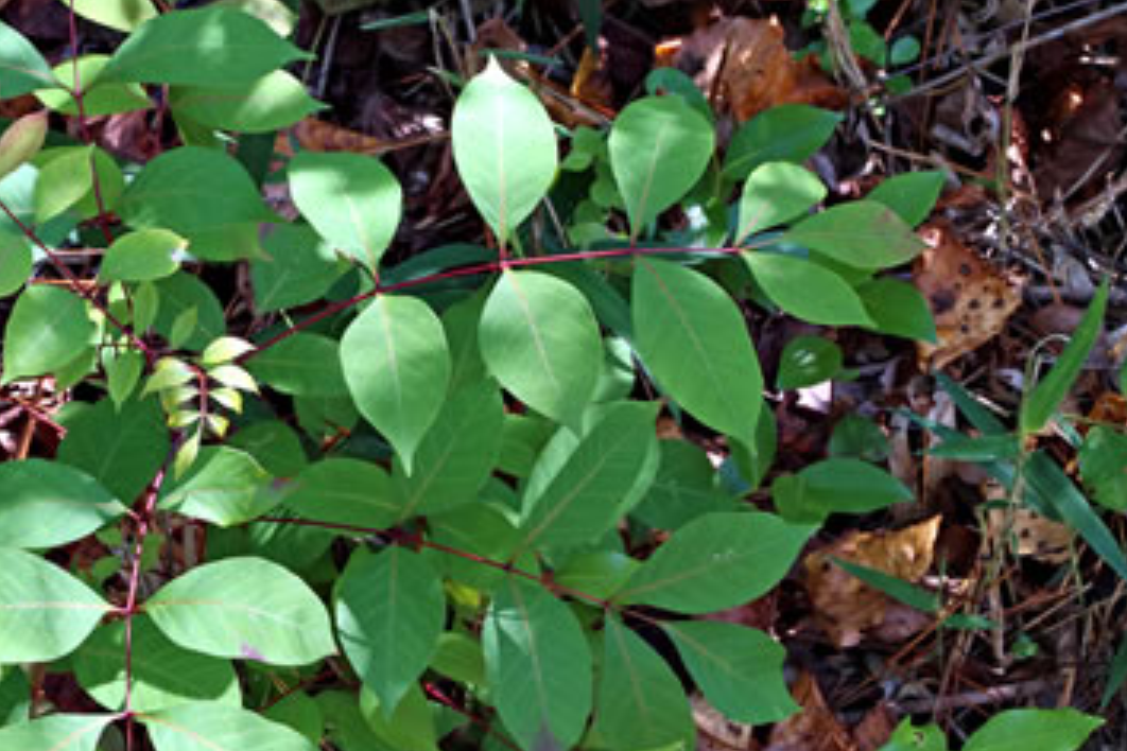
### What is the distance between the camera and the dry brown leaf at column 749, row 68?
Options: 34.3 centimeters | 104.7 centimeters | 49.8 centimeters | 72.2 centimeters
72.2 centimeters

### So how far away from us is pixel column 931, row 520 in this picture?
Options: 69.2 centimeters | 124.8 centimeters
69.2 centimeters

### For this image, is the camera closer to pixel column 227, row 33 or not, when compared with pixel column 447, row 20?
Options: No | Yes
Yes

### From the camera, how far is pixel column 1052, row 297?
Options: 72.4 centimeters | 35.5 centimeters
72.4 centimeters

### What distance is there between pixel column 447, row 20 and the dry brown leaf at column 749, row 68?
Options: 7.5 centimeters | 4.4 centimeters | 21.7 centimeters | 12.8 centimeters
12.8 centimeters

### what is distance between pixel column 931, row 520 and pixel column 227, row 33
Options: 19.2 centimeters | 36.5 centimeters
36.5 centimeters

